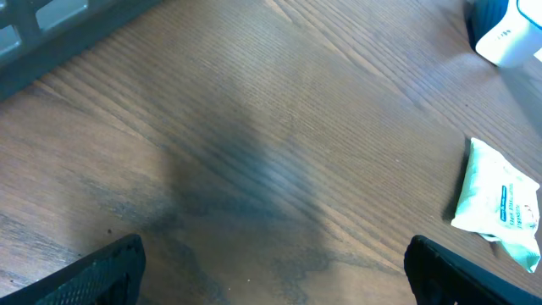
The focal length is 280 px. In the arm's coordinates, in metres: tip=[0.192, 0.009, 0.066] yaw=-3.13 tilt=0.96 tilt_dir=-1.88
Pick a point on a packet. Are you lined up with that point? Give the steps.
Packet: at (497, 213)
Spot straight below the gripper: (217, 261)
Gap right in the image ≈ 0.242 m
Gap up in the image ≈ 0.045 m
Image right, in the arm's axes = (cos(yaw), sin(yaw)) = (cos(-3.13), sin(-3.13)) = (-1.000, -0.012)
Image up, in the arm's axes = (-sin(yaw), cos(yaw)) = (0.012, -1.000)
Move = gap right × image right + gap up × image up = 0.242 × (-1.000, -0.012) + 0.045 × (0.012, -1.000) = (-0.241, -0.048) m
New position = tip + move = (0.192, 0.009) + (-0.241, -0.048) = (-0.049, -0.039) m
Length of the move = √((-0.241)² + (-0.048)²) = 0.246 m
Lined up (within 0.02 m)? 0.246 ≥ 0.02, so no
